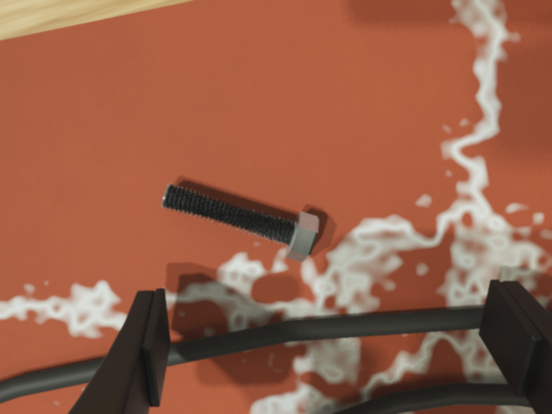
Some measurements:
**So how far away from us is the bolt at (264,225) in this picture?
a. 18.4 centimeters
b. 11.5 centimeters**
b

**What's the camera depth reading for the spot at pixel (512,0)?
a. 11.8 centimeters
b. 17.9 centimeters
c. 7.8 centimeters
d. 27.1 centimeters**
a

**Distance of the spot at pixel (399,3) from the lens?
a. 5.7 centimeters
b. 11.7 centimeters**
b

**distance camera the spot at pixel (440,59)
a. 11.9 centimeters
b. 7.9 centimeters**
a

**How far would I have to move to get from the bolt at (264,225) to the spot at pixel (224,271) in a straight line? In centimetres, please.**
1.6 centimeters

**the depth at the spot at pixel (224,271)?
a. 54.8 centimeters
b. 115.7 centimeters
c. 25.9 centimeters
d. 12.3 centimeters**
d

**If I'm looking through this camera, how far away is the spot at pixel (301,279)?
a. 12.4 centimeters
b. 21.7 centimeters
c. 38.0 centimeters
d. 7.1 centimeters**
a

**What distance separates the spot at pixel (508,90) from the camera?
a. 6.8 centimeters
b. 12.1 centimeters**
b

